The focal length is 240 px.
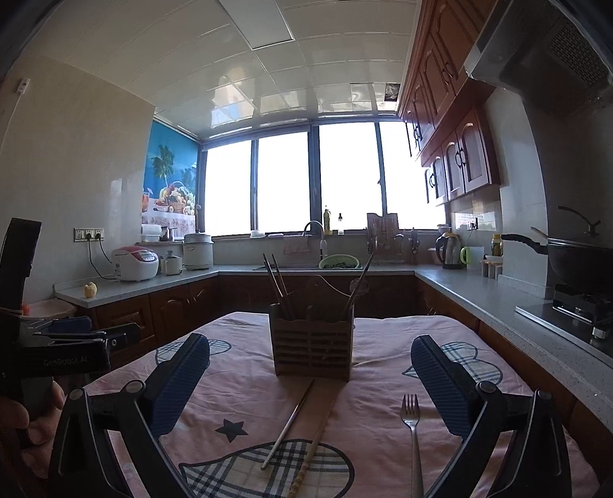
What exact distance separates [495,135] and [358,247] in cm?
147.2

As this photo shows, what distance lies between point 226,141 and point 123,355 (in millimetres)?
2463

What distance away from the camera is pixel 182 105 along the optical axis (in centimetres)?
172.8

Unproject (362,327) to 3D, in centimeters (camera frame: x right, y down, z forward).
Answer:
(16.3, 22.7, 67.1)

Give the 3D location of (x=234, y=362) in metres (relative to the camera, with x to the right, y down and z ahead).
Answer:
(-0.153, 0.238, 0.455)

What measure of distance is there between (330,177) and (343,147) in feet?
1.189

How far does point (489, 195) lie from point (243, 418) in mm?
1536

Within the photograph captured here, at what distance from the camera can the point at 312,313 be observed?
0.414 m

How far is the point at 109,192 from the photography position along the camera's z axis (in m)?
1.292

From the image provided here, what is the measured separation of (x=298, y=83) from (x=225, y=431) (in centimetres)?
213.9

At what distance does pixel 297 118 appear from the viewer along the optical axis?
2.327 meters

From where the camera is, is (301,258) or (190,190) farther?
(190,190)

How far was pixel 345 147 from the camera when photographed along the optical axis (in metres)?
2.326

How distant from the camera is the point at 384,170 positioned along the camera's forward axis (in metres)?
2.238

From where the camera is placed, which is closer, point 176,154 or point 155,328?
point 155,328

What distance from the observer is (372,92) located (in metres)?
1.755

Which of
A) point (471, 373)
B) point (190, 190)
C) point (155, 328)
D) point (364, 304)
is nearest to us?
point (471, 373)

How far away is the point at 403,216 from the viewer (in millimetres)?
2203

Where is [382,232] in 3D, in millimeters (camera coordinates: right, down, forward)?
(625, -140, 1920)

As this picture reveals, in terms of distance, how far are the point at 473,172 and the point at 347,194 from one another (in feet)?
4.561

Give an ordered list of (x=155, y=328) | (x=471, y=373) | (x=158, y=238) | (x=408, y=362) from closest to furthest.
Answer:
(x=471, y=373)
(x=408, y=362)
(x=155, y=328)
(x=158, y=238)

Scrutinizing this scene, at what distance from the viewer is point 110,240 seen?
131.2cm

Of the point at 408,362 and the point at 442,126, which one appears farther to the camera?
the point at 442,126
